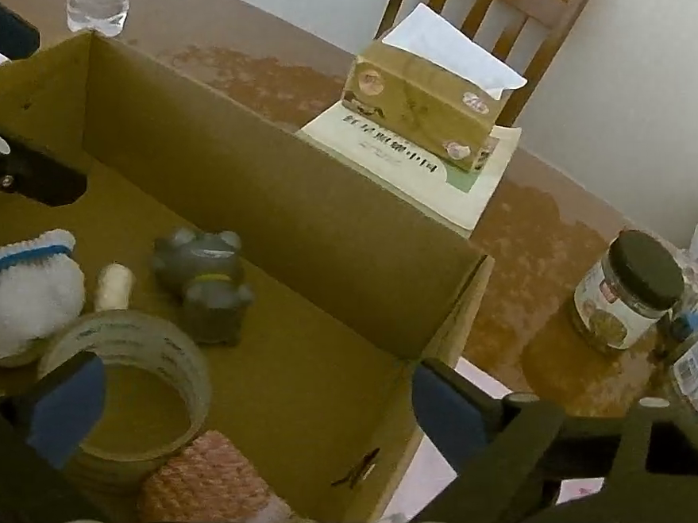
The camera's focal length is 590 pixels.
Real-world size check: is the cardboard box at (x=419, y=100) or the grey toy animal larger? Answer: cardboard box
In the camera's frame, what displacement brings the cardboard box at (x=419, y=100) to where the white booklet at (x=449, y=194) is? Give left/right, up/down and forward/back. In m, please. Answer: 0.021 to the right, 0.078 down, 0.010 back
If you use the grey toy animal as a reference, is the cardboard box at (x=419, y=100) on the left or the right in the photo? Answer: right
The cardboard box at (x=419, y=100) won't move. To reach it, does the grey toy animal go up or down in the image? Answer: up
